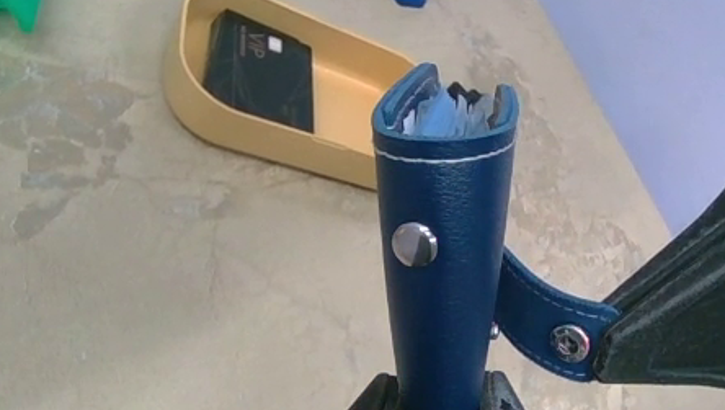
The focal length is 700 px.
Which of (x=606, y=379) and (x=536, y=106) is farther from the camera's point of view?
(x=536, y=106)

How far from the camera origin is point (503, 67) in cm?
67.7

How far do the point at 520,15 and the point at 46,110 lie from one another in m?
0.48

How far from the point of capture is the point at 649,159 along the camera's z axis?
28.83 inches

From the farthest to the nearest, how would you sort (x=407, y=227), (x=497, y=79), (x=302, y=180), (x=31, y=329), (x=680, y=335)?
(x=497, y=79) → (x=302, y=180) → (x=31, y=329) → (x=680, y=335) → (x=407, y=227)

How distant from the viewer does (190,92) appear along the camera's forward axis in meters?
0.43

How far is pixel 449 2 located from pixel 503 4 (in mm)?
83

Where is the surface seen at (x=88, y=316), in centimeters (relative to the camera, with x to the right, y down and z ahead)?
(-13.6, 5.7, 37.8)

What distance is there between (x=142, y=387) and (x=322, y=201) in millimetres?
171

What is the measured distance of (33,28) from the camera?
40.5 centimetres

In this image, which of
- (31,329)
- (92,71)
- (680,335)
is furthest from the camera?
(92,71)

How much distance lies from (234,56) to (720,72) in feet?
1.55

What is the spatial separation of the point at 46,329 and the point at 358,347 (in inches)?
6.86

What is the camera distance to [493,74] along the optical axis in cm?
66.4

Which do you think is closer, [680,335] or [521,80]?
[680,335]

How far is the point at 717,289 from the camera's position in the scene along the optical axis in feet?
0.47

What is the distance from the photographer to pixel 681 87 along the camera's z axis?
2.272 ft

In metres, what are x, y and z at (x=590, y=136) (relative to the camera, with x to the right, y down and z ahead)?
(0.236, -0.072, 0.708)

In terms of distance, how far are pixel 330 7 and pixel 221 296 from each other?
270 millimetres

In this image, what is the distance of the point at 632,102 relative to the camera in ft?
2.41

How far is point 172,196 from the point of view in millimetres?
434

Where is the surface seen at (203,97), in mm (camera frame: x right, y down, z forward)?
(-88, -60, 426)

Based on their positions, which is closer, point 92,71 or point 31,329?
point 31,329
